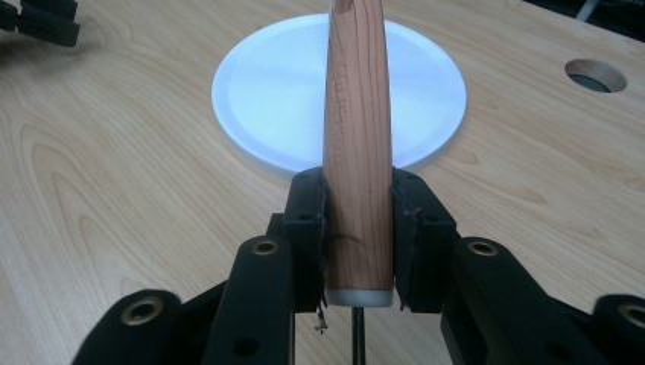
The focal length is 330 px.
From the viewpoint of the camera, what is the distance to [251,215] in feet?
0.70

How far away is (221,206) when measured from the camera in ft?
0.71

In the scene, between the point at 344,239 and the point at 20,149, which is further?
the point at 20,149

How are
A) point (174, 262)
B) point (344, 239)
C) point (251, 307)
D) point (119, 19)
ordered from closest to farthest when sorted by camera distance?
point (251, 307), point (344, 239), point (174, 262), point (119, 19)

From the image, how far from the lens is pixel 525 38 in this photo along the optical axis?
331 mm

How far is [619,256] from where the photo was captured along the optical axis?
0.643ft

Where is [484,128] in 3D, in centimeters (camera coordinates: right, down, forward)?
(12.7, -4.2, 25.8)

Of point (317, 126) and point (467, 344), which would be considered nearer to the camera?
point (467, 344)

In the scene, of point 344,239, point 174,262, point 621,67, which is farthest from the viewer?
point 621,67

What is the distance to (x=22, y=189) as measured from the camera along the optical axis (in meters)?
0.23

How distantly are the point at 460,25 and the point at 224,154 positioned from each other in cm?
28.3

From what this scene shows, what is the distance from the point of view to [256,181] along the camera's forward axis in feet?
0.75

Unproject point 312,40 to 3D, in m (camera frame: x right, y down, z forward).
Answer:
(-0.009, -0.134, 0.313)

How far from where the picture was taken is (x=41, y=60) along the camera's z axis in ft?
1.04

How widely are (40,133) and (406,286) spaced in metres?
0.31

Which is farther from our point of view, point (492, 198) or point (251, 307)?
point (492, 198)

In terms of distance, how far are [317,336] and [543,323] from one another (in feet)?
0.45

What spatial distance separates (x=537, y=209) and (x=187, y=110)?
0.27 meters

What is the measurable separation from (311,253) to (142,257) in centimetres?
16.2

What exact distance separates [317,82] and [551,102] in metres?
0.20

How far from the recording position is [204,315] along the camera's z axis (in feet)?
0.21

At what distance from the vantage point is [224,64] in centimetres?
28.9

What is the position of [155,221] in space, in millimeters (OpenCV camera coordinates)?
(-106, 25, 210)
